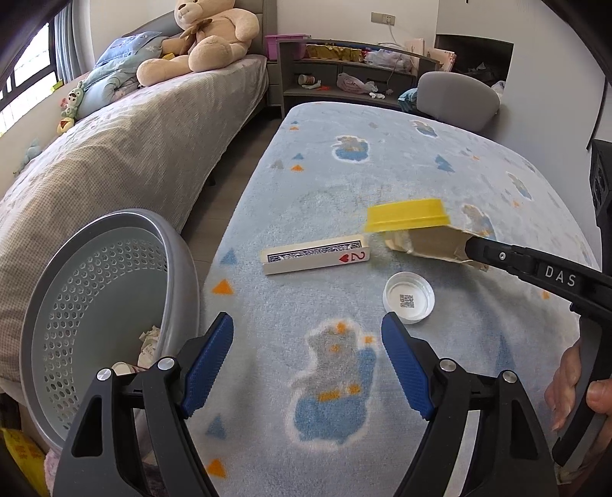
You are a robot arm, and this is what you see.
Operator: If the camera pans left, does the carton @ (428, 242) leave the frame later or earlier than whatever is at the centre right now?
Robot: earlier
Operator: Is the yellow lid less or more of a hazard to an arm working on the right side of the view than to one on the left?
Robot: more
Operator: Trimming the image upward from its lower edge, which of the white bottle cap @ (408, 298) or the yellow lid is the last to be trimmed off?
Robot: the yellow lid
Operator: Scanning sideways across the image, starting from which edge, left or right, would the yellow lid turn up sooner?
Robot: right
